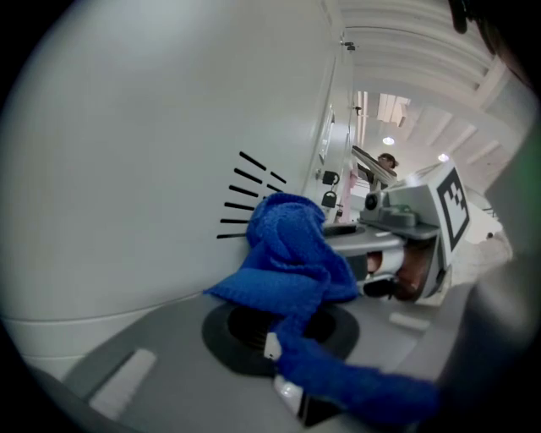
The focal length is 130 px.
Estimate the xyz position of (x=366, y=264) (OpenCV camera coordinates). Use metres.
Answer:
(0.060, 0.030, 0.067)

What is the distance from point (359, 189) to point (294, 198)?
263.37 inches

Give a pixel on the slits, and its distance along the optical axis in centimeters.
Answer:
[250,199], 9.9 centimeters

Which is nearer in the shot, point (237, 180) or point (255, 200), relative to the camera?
point (237, 180)

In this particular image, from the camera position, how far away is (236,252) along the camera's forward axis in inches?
4.04

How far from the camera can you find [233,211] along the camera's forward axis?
3.49 inches

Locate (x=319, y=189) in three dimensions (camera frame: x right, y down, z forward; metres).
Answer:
(0.094, -0.053, 0.239)

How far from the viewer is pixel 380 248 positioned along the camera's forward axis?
6.5 cm

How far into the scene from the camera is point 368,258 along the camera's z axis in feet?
0.228

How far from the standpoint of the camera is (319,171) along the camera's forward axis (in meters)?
0.205

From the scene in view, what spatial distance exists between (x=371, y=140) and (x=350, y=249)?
6761 millimetres

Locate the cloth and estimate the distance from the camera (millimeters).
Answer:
(292, 254), 69 millimeters

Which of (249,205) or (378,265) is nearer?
(378,265)

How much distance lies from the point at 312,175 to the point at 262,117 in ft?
0.418

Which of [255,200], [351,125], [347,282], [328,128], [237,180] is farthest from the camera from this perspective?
[351,125]

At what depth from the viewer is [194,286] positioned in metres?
0.076

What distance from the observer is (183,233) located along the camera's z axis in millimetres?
62

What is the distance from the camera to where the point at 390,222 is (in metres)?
0.082

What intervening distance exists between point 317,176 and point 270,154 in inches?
5.25
